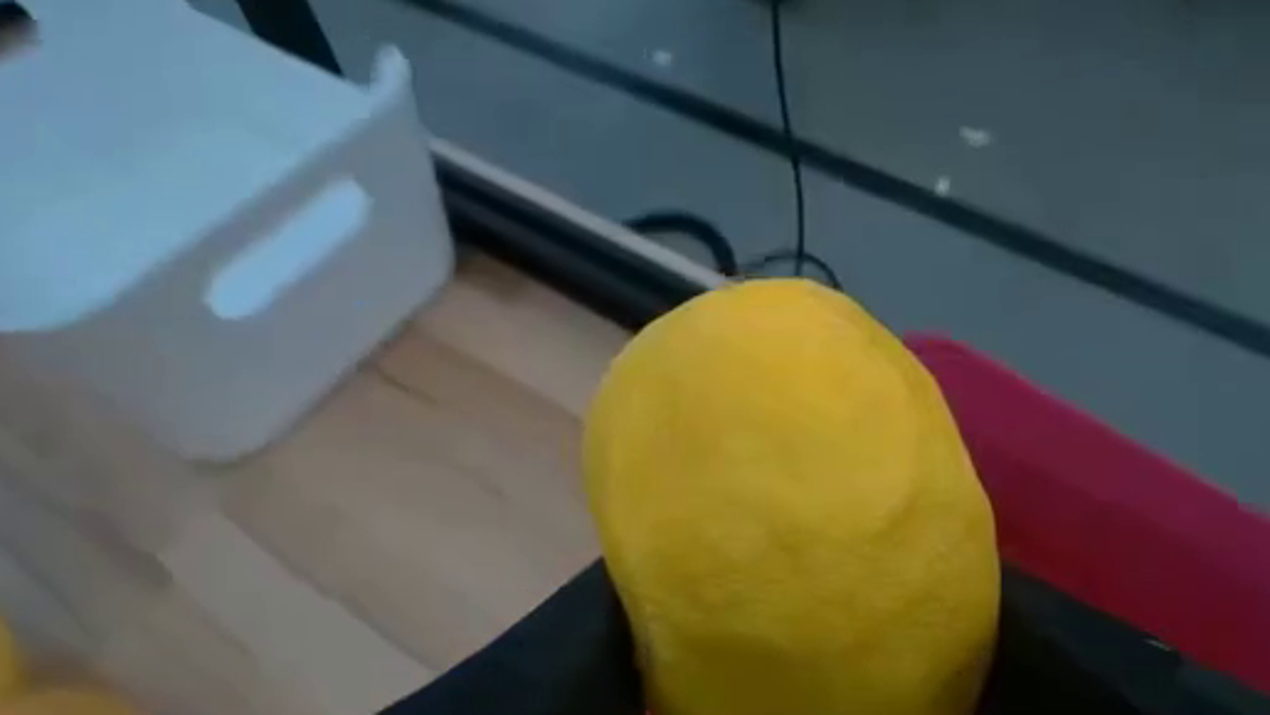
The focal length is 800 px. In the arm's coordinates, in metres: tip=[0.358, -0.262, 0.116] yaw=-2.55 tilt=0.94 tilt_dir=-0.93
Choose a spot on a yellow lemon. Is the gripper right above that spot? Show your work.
Yellow lemon: pixel (792, 555)
Going straight down, the gripper lands at: (809, 584)
Offset right in the picture ≈ -0.004 m
Offset up in the picture ≈ -0.011 m, ignoring height (the point only appears above the landing spot because of the viewpoint)
Picture right, in the arm's axes = (cos(yaw), sin(yaw)) = (cos(-2.55), sin(-2.55)) = (-0.830, -0.558)
Picture up, in the arm's axes = (-sin(yaw), cos(yaw)) = (0.558, -0.830)
Move = offset right × picture right + offset up × picture up = -0.004 × (-0.830, -0.558) + (-0.011) × (0.558, -0.830) = (-0.003, 0.011) m
New position = tip + move = (0.358, -0.262) + (-0.003, 0.011) = (0.355, -0.251) m
Length of the move = √((-0.003)² + 0.011²) = 0.011 m
Lined up (within 0.02 m)? 0.011 < 0.02, so yes
